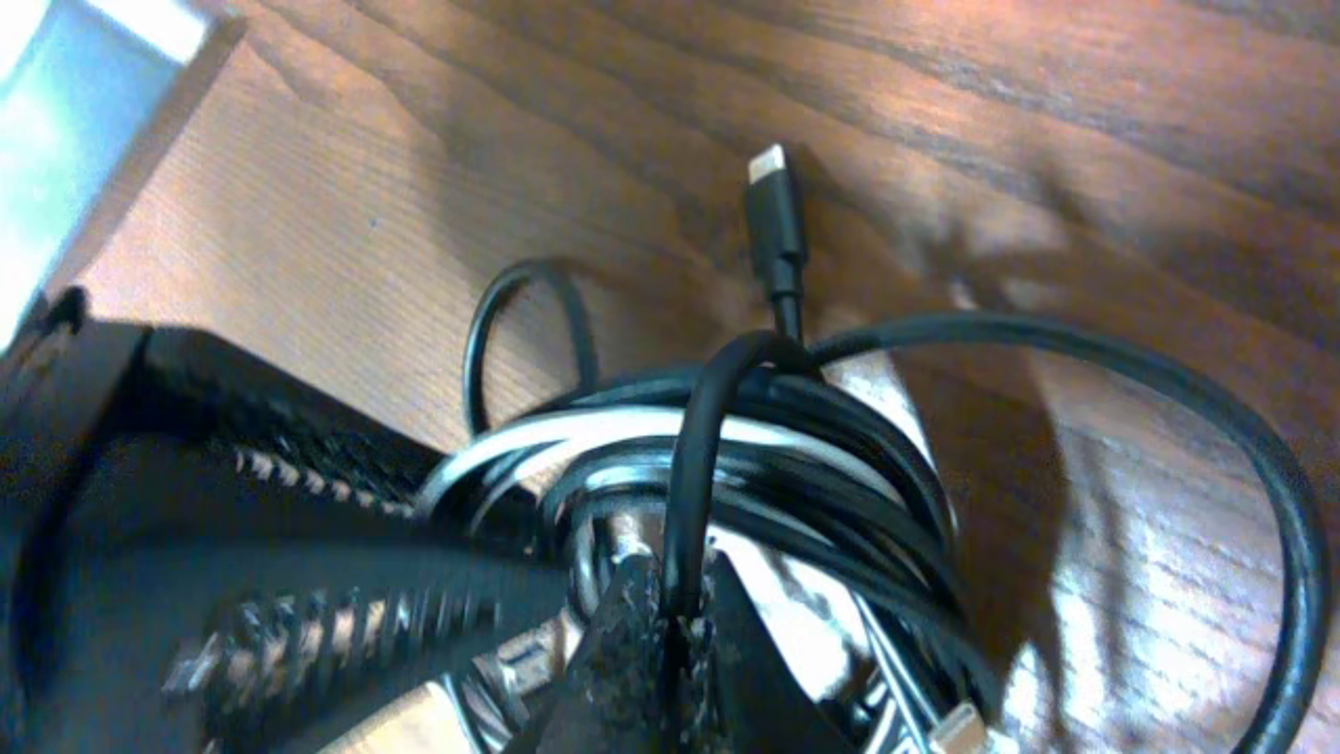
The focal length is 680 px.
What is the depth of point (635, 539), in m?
0.145
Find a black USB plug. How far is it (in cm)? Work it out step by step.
Pixel: (779, 250)
Edge pixels: (750, 247), (806, 240)
Apparent span = sqrt((806 - 750)**2 + (247 - 240)**2) = 56 px
Actual span ~ 1.1 cm
Depth = focal length * actual span / apparent span = 680 * 1.1 / 56 = 13.4 cm
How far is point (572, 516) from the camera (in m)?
0.123
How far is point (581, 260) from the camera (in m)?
0.164
